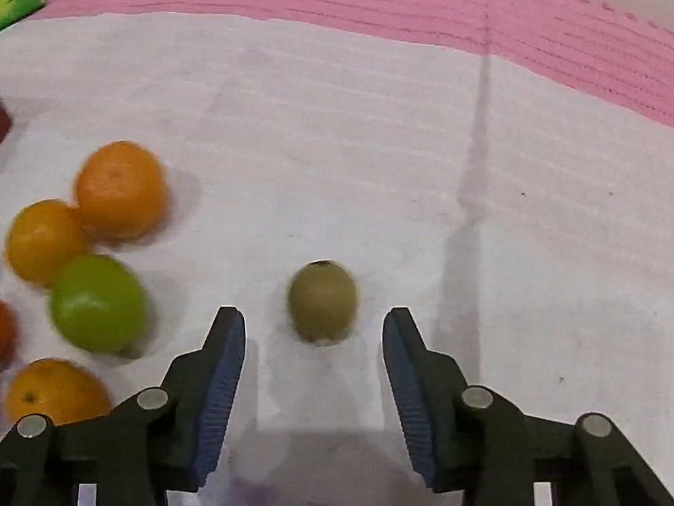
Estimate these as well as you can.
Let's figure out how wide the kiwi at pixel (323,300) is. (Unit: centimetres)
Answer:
Approximately 2.3 centimeters.
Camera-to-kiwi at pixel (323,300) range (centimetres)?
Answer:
Approximately 13.0 centimeters.
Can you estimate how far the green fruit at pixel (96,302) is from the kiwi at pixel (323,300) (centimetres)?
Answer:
Approximately 7.4 centimeters.
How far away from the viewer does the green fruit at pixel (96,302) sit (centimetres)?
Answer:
Approximately 12.2 centimeters.
